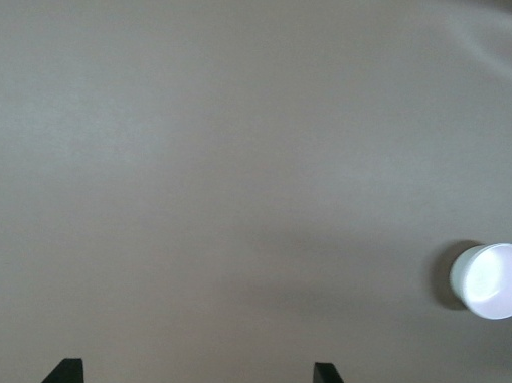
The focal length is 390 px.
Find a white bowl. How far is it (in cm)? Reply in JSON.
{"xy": [494, 277], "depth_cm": 62.8}
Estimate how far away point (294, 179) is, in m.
0.60
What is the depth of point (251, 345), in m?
0.63
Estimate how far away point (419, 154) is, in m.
0.61
